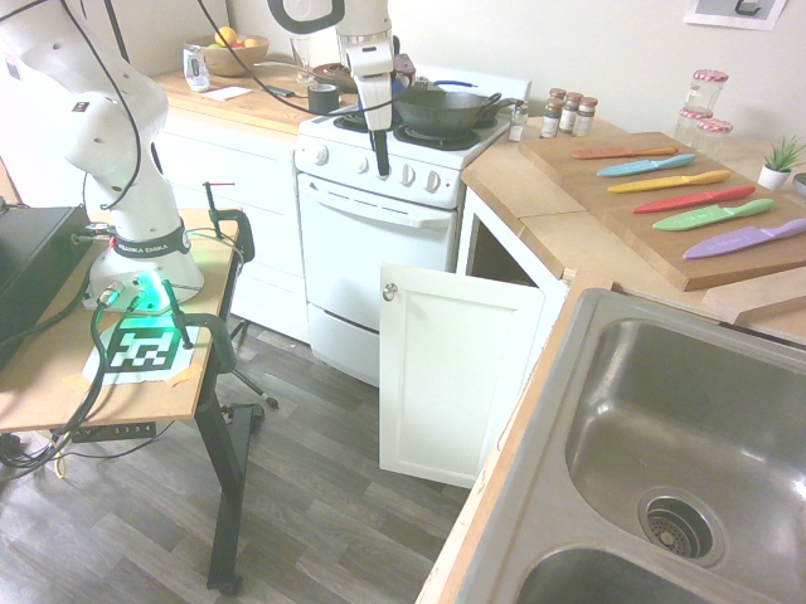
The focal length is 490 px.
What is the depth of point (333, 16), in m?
0.714
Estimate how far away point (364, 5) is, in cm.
72.0
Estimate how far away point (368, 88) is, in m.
0.746
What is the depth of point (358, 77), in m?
0.748
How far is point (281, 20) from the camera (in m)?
0.719
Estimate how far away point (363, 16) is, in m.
0.732
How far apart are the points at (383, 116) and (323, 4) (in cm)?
17.1
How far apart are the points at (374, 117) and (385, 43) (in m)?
0.111
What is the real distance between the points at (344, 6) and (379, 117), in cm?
15.8
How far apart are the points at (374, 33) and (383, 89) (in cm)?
8.9
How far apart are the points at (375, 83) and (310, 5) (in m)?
0.136
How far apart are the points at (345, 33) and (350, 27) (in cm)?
1.3
